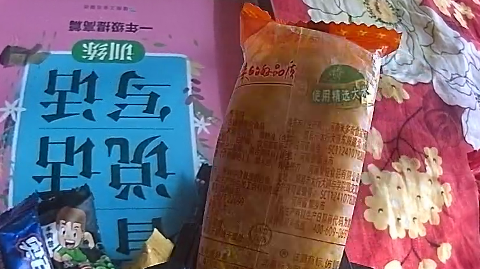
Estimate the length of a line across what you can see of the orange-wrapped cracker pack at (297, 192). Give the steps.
Real size ≈ 3.7 cm
Opposite edges: (211, 176), (354, 203)
Size in pixels = √((354 - 211)² + (203 - 176)²) = 146 px
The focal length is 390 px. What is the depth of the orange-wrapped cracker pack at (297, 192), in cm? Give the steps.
Distance from the camera = focal length × real size / size in pixels = 390 × 3.7 / 146 = 9.9 cm
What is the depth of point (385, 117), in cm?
29.7
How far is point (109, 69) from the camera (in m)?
0.246
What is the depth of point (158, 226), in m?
0.213
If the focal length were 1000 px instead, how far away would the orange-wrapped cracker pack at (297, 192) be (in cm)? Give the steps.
Distance from the camera = focal length × real size / size in pixels = 1000 × 3.7 / 146 = 25.3 cm
